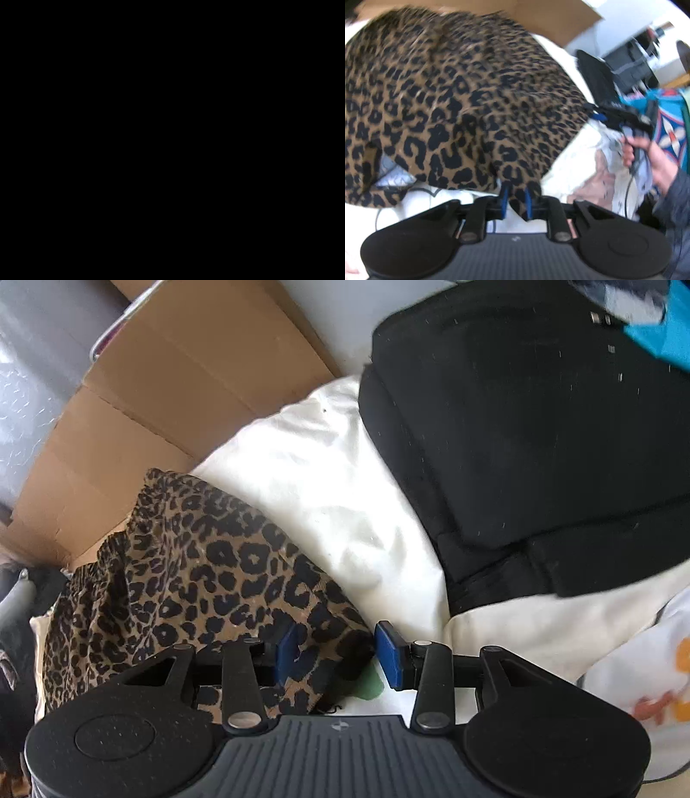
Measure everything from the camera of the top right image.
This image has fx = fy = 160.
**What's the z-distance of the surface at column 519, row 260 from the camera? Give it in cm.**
4.6 centimeters

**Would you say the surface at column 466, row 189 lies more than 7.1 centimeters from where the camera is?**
yes

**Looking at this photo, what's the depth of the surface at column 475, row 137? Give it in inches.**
7.5 inches

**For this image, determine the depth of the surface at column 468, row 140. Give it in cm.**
18.3 centimeters

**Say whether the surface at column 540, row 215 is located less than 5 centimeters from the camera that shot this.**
no

